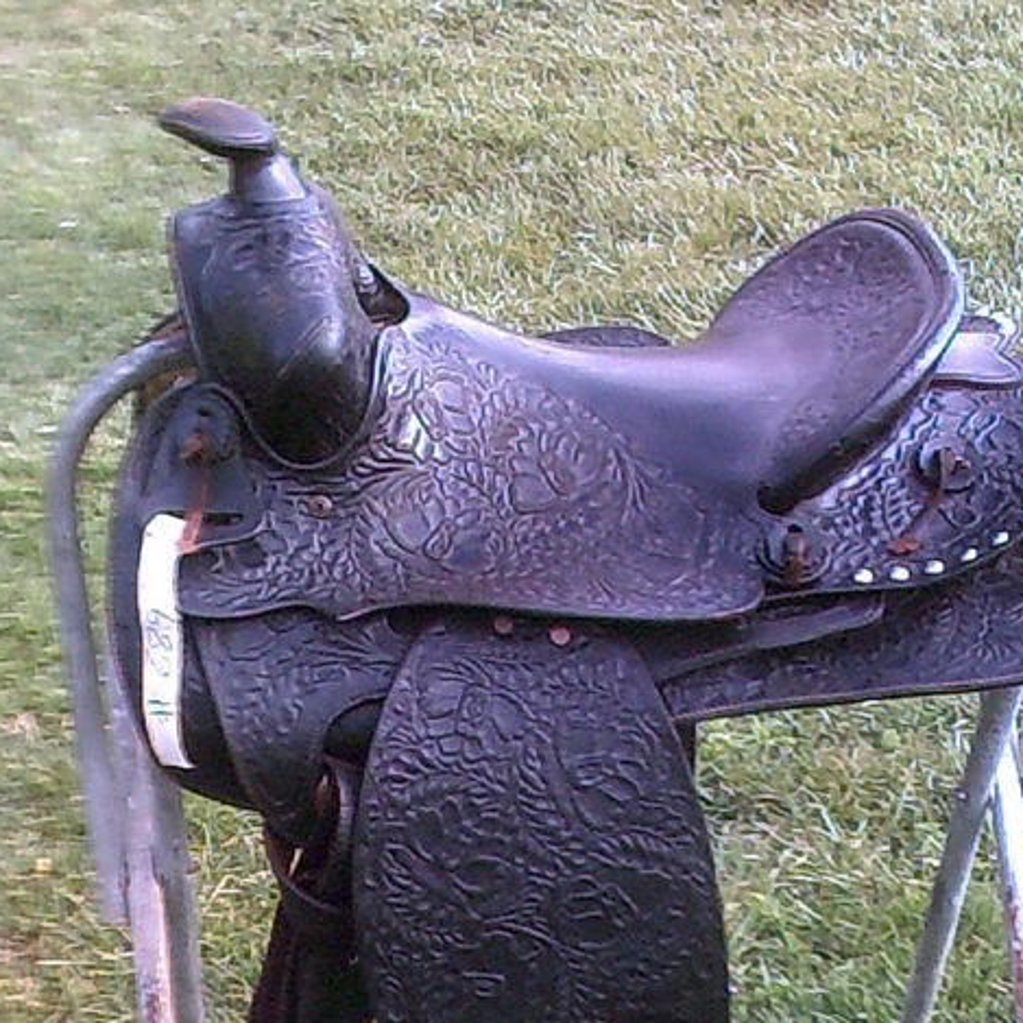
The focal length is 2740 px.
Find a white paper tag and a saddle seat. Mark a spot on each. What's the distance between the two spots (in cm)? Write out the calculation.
White paper tag: at (162, 638), depth ≈ 161.7 cm
Saddle seat: at (513, 413), depth ≈ 169.2 cm
Offset in the image plane ≈ 25.2 cm
Depth offset = 169.2 − 161.7 = 7.5 cm
Straight-line distance = √(offset in the image plane² + depth offset²) = √(25.2² + 7.5²) = 26.3 cm
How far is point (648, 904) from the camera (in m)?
1.685
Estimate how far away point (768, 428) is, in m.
1.714
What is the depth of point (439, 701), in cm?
163.9
